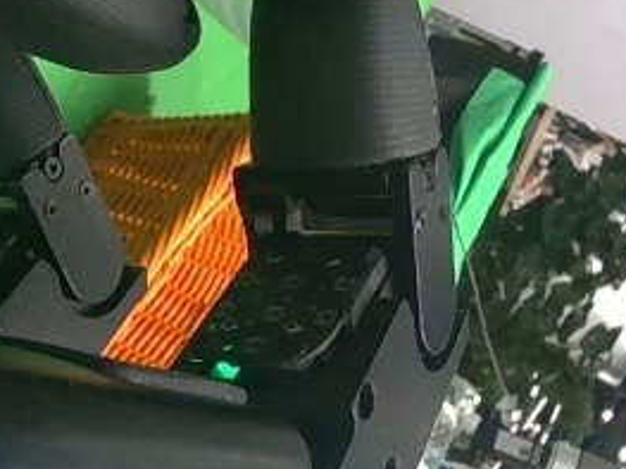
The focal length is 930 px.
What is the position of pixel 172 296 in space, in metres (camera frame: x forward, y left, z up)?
(0.529, 0.080, -0.035)

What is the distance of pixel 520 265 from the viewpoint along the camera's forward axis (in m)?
4.383

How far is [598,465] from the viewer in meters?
1.257

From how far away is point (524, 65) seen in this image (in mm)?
1301

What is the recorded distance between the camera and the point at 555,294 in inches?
176.23

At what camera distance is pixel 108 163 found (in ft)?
1.351

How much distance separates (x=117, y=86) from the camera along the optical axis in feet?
1.426

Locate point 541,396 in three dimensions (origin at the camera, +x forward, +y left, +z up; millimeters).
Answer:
(4773, -1179, -834)

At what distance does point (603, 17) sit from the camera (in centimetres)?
264.3

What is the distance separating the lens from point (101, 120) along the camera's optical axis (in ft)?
1.424

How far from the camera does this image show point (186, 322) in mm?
527
